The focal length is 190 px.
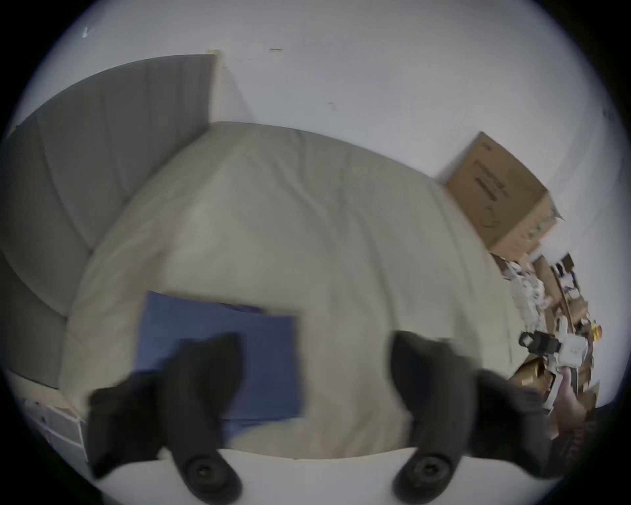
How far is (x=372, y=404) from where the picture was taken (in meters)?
0.242

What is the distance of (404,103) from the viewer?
2.149 ft

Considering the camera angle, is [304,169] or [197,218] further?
[304,169]

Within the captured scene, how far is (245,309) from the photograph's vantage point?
27.9cm

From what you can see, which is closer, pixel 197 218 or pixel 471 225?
pixel 197 218

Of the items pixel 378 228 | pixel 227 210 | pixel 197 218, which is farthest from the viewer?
pixel 378 228

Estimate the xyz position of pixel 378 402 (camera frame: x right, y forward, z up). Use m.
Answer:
(0.110, 0.247, -0.260)

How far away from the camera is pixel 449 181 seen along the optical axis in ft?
3.298

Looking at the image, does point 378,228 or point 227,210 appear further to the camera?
point 378,228

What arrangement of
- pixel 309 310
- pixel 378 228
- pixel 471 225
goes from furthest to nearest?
1. pixel 471 225
2. pixel 378 228
3. pixel 309 310

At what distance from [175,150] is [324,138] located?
0.684 meters

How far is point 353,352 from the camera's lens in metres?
0.293

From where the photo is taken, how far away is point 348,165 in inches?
28.95

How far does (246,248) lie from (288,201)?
183 millimetres

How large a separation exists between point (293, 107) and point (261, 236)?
0.718 meters

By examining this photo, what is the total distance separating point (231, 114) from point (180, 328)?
944 millimetres

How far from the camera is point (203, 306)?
256 millimetres

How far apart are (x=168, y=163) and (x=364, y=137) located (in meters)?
0.884

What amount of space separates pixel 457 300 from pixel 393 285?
270 mm

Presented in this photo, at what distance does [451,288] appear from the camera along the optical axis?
1.597 feet

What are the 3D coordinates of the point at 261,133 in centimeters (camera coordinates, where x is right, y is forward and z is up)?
(-24.8, 71.7, 54.8)

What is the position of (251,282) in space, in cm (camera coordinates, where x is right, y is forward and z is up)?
(-11.3, 31.5, -5.2)

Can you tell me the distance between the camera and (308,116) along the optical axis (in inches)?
29.06
